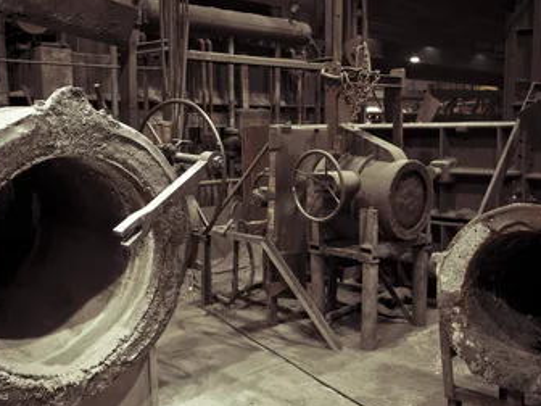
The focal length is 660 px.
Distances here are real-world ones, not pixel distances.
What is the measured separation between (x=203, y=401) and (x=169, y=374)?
53cm

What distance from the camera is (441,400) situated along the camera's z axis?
13.5ft

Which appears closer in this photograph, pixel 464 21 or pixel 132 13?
pixel 132 13

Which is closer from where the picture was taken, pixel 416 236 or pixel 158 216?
pixel 158 216

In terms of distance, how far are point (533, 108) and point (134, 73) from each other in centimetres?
240

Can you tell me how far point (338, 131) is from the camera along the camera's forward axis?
222 inches

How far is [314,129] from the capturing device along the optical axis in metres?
5.72

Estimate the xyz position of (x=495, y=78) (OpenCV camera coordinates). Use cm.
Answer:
(574, -318, 1709)

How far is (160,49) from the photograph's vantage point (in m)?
6.09

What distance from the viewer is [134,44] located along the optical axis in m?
4.01

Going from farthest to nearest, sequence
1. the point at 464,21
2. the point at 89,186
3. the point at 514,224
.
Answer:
the point at 464,21 → the point at 89,186 → the point at 514,224

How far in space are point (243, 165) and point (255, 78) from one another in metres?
4.24

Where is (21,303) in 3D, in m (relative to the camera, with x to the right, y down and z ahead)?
(-1.48, 0.60, 3.87)

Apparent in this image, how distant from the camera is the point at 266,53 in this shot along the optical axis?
1041cm

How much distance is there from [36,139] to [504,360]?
7.77 feet

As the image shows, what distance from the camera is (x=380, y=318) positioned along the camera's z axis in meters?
5.92

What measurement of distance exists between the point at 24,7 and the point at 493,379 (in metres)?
2.83

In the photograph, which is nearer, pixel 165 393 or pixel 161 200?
pixel 161 200

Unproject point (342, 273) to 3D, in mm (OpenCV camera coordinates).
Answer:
(731, 718, 6752)

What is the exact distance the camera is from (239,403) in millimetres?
4034

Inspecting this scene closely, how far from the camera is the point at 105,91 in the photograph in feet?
26.4

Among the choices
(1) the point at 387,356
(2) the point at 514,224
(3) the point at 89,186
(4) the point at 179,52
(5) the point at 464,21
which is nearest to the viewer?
(2) the point at 514,224

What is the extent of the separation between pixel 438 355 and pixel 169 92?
123 inches
